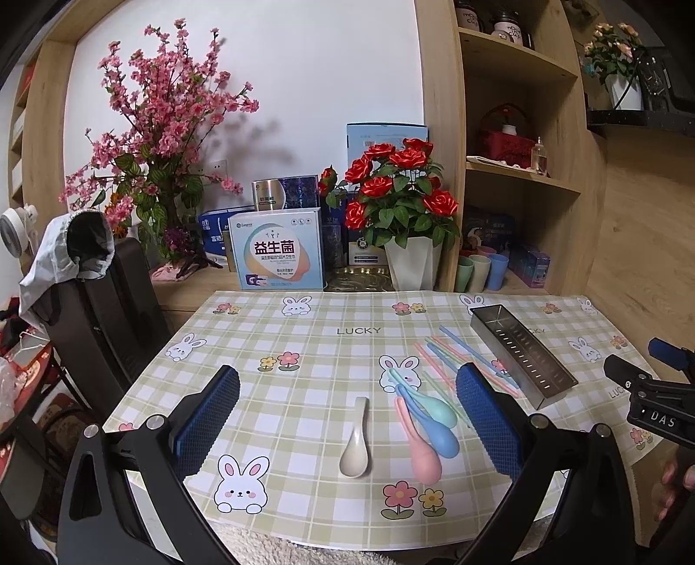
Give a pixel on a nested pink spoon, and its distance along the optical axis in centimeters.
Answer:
[423,460], 28.2 centimeters

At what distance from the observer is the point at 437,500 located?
0.758 feet

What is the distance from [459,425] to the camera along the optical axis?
333 mm

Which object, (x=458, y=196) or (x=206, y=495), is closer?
(x=206, y=495)

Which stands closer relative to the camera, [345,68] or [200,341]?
[200,341]

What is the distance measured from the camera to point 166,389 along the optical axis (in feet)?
1.27

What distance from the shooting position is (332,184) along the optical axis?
67.2 centimetres

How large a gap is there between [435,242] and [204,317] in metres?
0.59

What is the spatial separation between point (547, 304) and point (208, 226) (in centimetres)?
121.2

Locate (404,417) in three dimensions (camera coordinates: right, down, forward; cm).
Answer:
(8.7, 19.0, 35.7)

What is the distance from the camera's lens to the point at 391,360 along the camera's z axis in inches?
18.68

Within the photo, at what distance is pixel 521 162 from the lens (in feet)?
2.15

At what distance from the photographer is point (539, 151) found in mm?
557

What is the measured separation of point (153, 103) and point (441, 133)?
0.92 meters

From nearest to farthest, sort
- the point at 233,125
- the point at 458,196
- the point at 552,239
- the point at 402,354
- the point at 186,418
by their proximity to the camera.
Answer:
the point at 186,418, the point at 402,354, the point at 458,196, the point at 552,239, the point at 233,125

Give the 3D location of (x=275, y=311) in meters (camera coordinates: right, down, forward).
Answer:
(-0.172, 0.055, 0.640)

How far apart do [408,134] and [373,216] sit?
1.318 feet

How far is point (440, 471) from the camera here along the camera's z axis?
26.8cm

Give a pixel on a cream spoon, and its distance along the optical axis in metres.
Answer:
(356, 452), 0.296 metres
